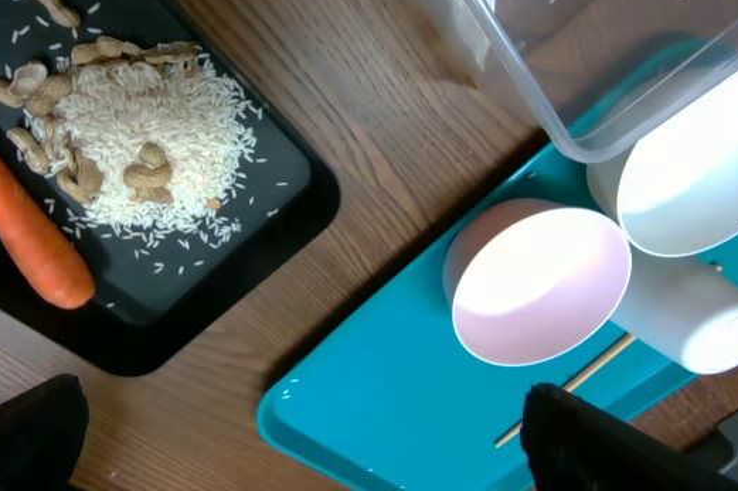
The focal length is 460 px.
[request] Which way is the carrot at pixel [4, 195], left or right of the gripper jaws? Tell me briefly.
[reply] Confirmed: left.
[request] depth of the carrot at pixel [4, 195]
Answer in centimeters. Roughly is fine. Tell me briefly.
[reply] Depth: 24 cm.
